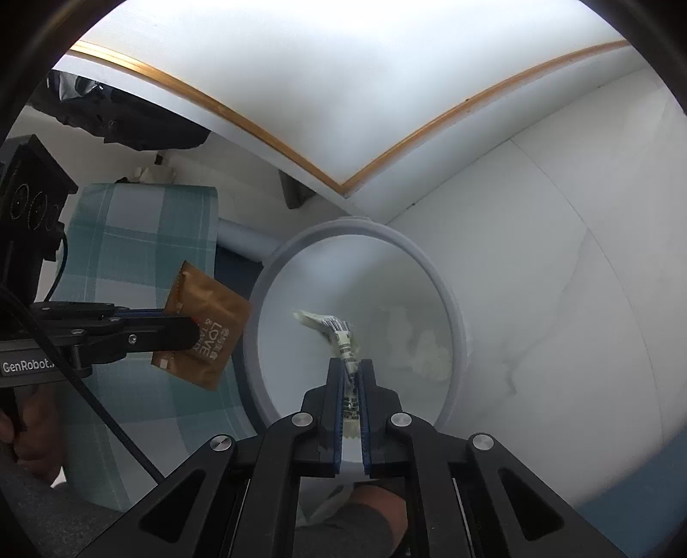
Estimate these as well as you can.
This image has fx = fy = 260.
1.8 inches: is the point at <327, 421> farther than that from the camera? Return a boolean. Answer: true
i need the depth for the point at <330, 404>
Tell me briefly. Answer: That's 3.5 inches.
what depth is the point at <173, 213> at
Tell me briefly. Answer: 10.6 inches.
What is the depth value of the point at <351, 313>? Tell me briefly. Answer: 13.1 inches.
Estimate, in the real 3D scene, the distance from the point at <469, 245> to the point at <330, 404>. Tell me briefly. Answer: My estimate is 13.7 inches.
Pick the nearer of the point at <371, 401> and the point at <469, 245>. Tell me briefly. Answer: The point at <371, 401> is in front.
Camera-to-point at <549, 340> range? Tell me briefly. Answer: That's 11.1 inches.
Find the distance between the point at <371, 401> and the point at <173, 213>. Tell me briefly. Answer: I get 12.8 inches.
